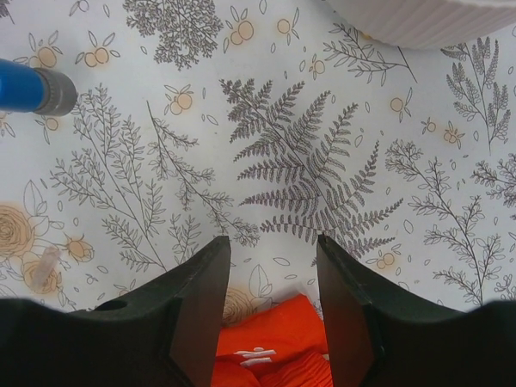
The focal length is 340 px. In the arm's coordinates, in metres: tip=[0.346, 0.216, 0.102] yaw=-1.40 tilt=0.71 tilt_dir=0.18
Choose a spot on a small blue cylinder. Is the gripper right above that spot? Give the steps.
Small blue cylinder: at (33, 88)
Where the gripper would land: (276, 207)
Error right in the image ≈ -0.136 m
Error up in the image ≈ 0.075 m
Image right, in the arm's axes = (cos(yaw), sin(yaw)) = (cos(-1.40), sin(-1.40)) = (0.170, -0.985)
Image up, in the arm's axes = (-sin(yaw), cos(yaw)) = (0.985, 0.170)
Move = error right × image right + error up × image up = -0.136 × (0.170, -0.985) + 0.075 × (0.985, 0.170) = (0.051, 0.147) m
Goal = tip + move = (0.346, 0.216) + (0.051, 0.147) = (0.397, 0.363) m
Distance to move = √(0.051² + 0.147²) = 0.156 m
Lined up (within 0.02 m)? 0.156 ≥ 0.02, so no
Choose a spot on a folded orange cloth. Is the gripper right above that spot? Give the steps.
Folded orange cloth: at (275, 355)
Where the gripper would land: (276, 207)
Error right in the image ≈ -0.001 m
Error up in the image ≈ -0.109 m
Image right, in the arm's axes = (cos(yaw), sin(yaw)) = (cos(-1.40), sin(-1.40)) = (0.170, -0.985)
Image up, in the arm's axes = (-sin(yaw), cos(yaw)) = (0.985, 0.170)
Move = error right × image right + error up × image up = -0.001 × (0.170, -0.985) + (-0.109) × (0.985, 0.170) = (-0.108, -0.018) m
Goal = tip + move = (0.346, 0.216) + (-0.108, -0.018) = (0.238, 0.198) m
Distance to move = √((-0.108)² + (-0.018)²) = 0.109 m
Lined up (within 0.02 m)? 0.109 ≥ 0.02, so no
